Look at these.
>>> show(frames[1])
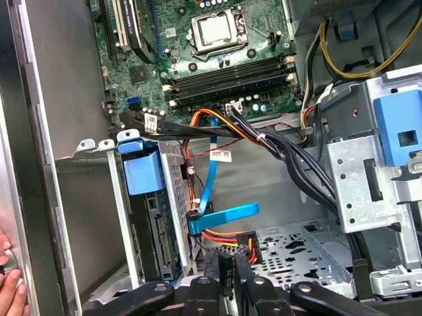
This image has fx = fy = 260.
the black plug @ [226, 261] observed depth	14.2 cm
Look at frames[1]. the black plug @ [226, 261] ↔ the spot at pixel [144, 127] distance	17.3 cm
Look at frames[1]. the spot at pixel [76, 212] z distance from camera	24.0 cm
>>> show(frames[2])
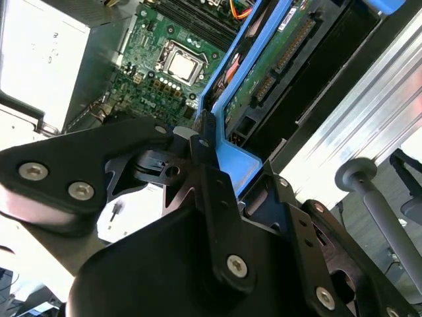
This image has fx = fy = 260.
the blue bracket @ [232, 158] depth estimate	13.3 cm
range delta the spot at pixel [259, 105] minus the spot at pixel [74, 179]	6.3 cm
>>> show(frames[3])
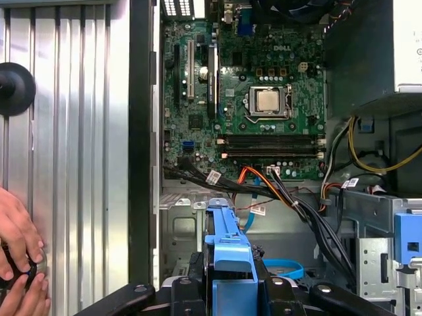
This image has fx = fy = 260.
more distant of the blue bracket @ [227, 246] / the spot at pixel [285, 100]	The spot at pixel [285, 100]
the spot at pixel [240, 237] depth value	14.0 cm
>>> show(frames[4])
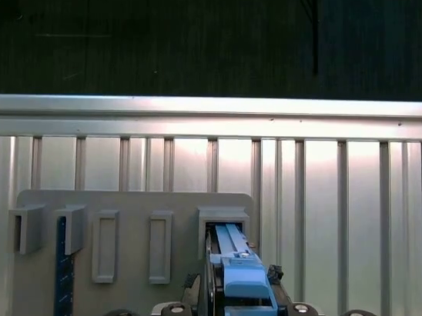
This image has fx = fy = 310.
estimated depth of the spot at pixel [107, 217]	25.6 cm
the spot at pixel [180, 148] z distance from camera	27.7 cm
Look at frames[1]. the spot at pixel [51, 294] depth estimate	18.0 cm
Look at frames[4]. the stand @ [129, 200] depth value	26.5 cm
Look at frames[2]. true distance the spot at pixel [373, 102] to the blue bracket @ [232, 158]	43.2 cm
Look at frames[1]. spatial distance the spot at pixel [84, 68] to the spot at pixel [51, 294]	23.9 cm
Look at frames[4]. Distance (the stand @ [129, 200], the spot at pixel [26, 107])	12.7 cm
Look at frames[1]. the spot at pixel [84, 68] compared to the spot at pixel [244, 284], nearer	The spot at pixel [244, 284]
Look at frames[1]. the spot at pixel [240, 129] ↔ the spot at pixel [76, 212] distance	17.6 cm
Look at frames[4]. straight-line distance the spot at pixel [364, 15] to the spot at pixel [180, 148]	116.8 cm
